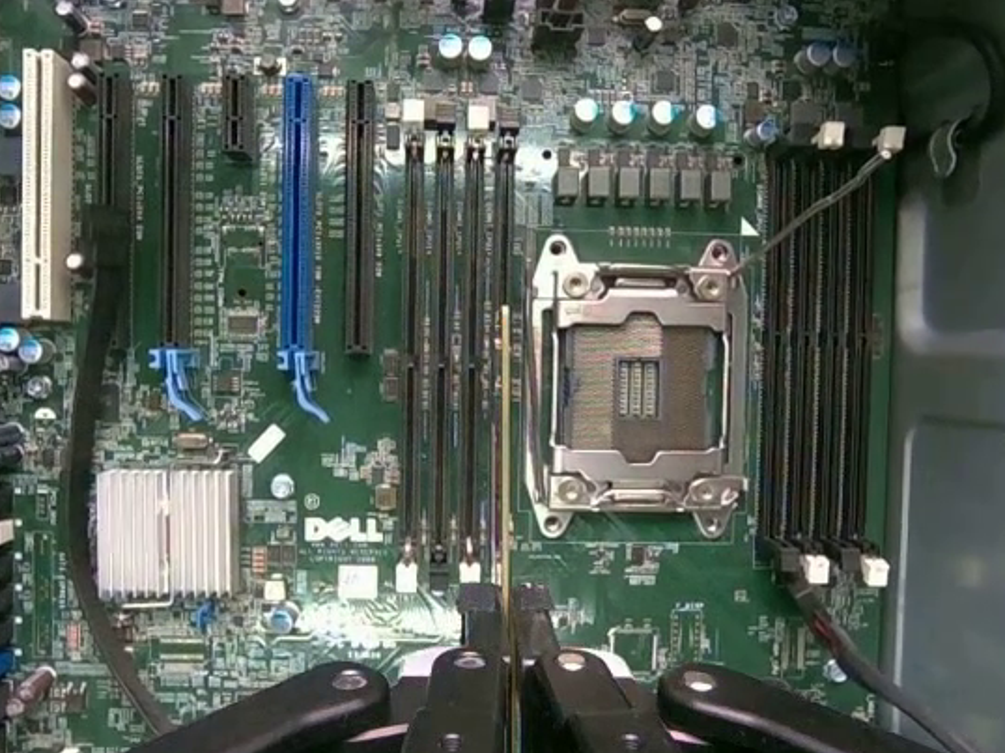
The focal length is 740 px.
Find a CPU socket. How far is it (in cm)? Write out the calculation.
Location: (637, 372)
Edges: (635, 511), (638, 265)
Size in the image = sqrt((638 - 635)^2 + (511 - 265)^2) = 246 px
True size ≈ 8.4 cm
Distance = focal length * true size / size in the image = 740 * 8.4 / 246 = 25.3 cm
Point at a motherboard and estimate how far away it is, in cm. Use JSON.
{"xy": [447, 331], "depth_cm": 24.9}
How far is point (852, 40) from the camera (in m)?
0.256
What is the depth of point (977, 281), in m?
0.226
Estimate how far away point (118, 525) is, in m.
0.244
